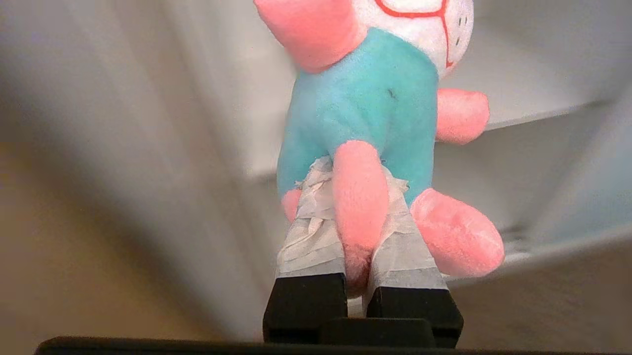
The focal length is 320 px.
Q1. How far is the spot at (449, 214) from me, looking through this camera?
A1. 158 millimetres

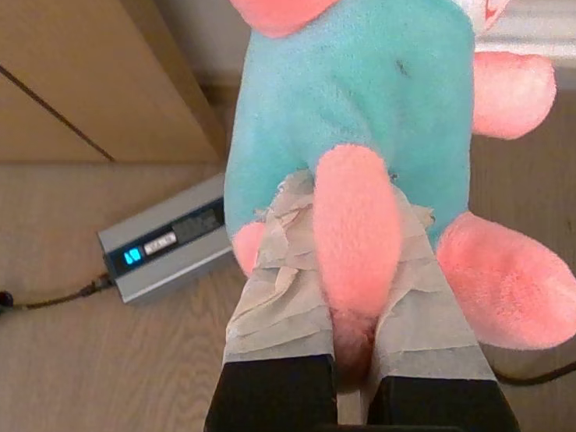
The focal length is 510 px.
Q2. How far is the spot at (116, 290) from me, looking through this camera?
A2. 735 millimetres

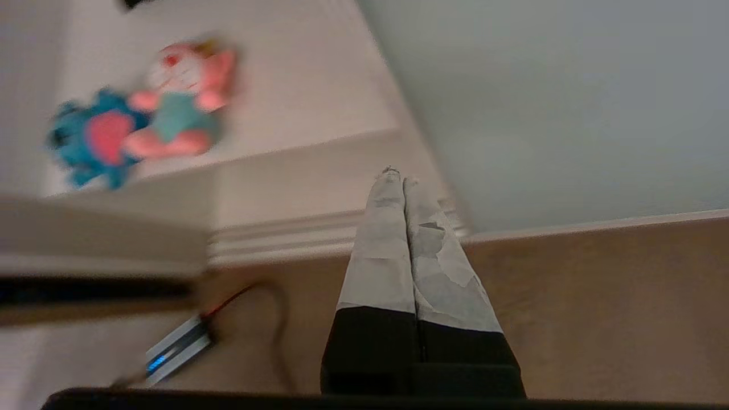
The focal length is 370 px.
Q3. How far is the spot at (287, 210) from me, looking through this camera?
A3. 1067 millimetres

